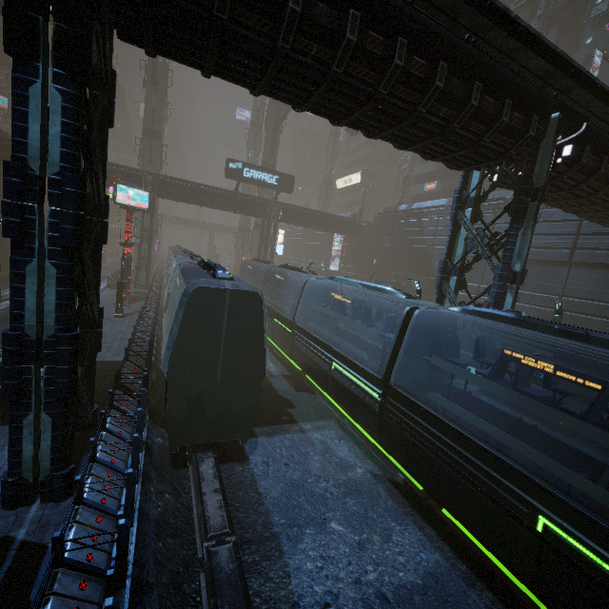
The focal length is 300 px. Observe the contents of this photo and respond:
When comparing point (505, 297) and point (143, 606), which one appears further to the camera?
point (505, 297)

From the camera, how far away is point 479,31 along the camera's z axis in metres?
7.71

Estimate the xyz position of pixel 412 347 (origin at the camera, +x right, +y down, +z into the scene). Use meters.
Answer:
(3.53, 1.42, 9.96)

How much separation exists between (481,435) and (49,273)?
10.3 m

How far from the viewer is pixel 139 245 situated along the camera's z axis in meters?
32.7

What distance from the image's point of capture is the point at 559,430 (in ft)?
25.7

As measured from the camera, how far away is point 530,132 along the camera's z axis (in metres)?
9.39

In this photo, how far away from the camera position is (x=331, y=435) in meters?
12.5

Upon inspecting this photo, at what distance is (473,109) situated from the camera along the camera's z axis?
8.45m

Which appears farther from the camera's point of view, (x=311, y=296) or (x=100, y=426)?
(x=311, y=296)

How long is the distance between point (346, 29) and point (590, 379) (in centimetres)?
856

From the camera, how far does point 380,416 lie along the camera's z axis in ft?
34.8

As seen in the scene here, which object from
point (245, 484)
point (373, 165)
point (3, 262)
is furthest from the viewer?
point (373, 165)

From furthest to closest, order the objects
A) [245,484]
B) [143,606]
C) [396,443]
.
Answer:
[396,443] → [245,484] → [143,606]

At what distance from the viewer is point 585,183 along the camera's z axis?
1171 cm

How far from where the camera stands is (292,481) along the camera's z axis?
377 inches

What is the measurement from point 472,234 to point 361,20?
27.9ft

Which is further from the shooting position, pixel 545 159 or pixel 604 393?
pixel 545 159

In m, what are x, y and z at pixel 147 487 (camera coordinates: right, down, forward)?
(-3.91, 4.57, 7.60)

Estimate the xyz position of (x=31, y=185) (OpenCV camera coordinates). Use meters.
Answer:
(-4.77, -2.09, 5.33)

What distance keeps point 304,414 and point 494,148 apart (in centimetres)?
1250

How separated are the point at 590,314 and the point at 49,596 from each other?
26557 millimetres

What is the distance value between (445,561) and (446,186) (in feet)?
144
